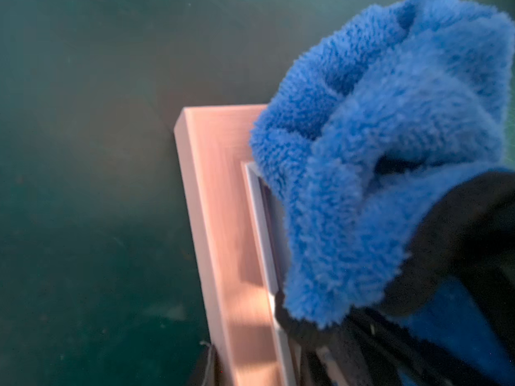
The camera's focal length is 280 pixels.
* **camera-to-blue plush cloth located at <380, 138> distance:** 5.8 centimeters
* **lateral and vertical end effector move to the blue plush cloth located at <380, 138>:** right: 2.5 centimeters / up: 6.9 centimeters
